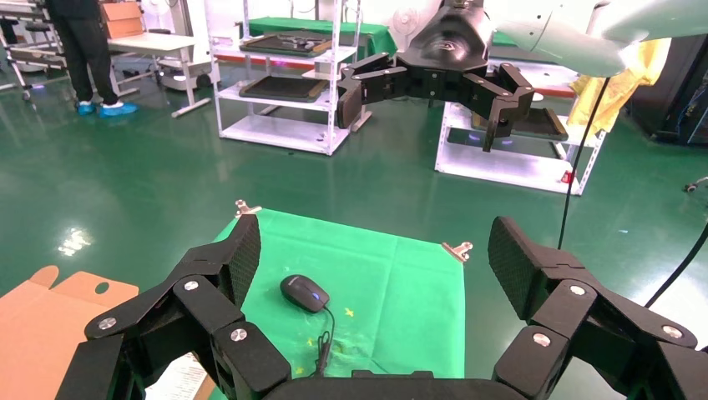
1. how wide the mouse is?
Width-wise, the mouse comes in at 55 millimetres.
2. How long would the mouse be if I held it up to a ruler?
Along its longest axis, the mouse measures 99 millimetres.
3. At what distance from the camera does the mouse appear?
From where the picture was taken, the mouse is about 723 millimetres away.
